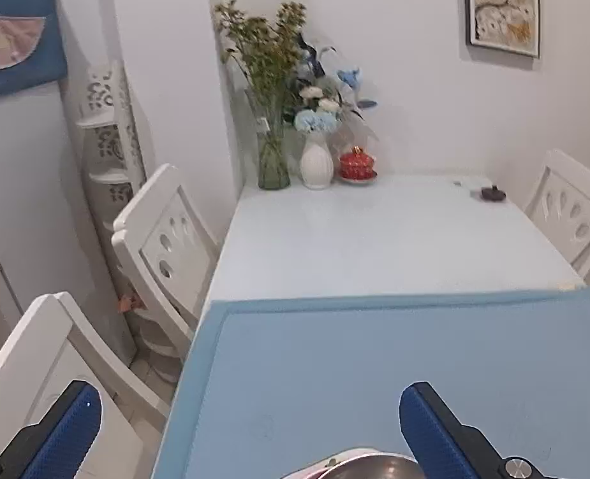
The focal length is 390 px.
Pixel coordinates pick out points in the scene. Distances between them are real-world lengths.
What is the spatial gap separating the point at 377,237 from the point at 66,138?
95.2 cm

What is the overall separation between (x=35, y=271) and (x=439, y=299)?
39.17 inches

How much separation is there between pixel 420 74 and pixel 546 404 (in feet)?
2.957

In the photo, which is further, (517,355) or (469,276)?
(469,276)

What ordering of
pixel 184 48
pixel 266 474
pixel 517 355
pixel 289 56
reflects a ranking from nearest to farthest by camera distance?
pixel 266 474 < pixel 517 355 < pixel 184 48 < pixel 289 56

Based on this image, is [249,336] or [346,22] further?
[346,22]

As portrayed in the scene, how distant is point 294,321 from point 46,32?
1.023 m

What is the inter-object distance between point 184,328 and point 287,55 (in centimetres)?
70.8

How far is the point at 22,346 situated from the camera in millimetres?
341

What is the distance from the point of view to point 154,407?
53.4 centimetres

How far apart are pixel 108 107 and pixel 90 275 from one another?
56.6 cm

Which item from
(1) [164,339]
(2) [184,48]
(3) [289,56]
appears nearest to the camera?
(2) [184,48]

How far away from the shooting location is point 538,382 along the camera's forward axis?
44.4 centimetres

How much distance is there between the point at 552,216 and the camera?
3.007ft

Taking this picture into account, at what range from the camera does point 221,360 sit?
52.0 cm

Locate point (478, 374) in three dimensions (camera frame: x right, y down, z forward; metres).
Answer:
(0.257, 0.177, 0.472)

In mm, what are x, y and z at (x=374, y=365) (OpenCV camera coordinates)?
(111, 168, 502)

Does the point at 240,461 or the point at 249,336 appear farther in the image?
the point at 249,336

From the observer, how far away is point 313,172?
1058 millimetres

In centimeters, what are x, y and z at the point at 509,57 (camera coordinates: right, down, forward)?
(65.7, -55.4, 95.5)

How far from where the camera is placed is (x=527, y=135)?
3.504ft

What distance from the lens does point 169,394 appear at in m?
1.318

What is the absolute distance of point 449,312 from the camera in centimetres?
58.5
